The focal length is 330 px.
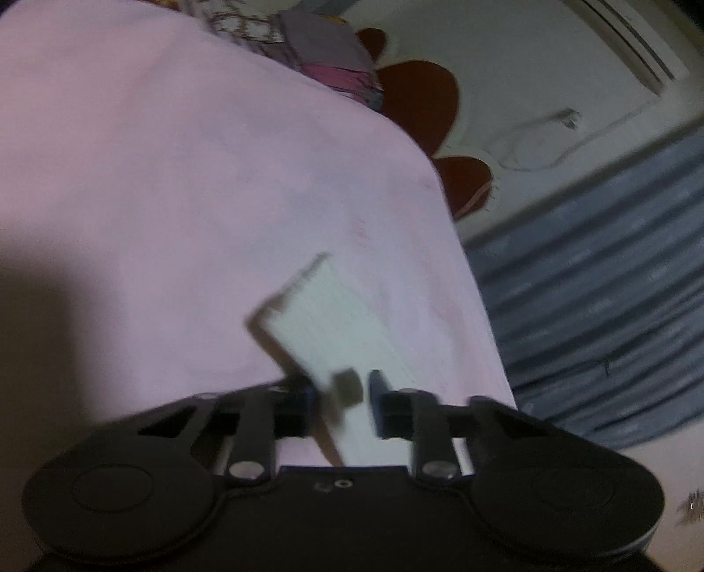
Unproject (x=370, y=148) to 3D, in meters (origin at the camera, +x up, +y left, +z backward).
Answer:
(0.130, -0.022, -0.261)

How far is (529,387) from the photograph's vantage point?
4.585 ft

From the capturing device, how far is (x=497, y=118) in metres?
1.333

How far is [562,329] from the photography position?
1291mm

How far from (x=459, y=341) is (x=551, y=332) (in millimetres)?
1384

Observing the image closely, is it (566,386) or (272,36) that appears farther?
(566,386)

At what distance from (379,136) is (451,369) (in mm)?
218

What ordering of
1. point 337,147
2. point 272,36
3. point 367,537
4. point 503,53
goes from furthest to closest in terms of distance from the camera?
point 503,53 → point 272,36 → point 337,147 → point 367,537

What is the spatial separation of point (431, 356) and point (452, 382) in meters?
0.033

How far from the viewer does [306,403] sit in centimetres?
10.0

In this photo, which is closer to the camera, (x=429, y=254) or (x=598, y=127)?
(x=429, y=254)

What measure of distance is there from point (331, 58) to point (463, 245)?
1.066 meters

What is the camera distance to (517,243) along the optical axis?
1350mm

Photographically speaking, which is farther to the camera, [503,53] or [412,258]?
[503,53]

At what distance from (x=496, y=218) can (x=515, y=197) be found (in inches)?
5.75

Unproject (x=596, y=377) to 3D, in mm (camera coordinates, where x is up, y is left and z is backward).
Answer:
(-384, -1234, -1216)

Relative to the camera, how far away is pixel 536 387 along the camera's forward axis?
138.1 cm

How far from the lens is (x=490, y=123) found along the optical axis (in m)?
1.355

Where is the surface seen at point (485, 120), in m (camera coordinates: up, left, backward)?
(0.903, -0.713, -1.363)

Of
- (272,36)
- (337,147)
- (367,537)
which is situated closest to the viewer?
(367,537)

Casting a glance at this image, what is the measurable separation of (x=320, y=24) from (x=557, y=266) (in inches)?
62.70

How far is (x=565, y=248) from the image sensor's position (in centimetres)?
123.5

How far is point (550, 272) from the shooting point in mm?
1288
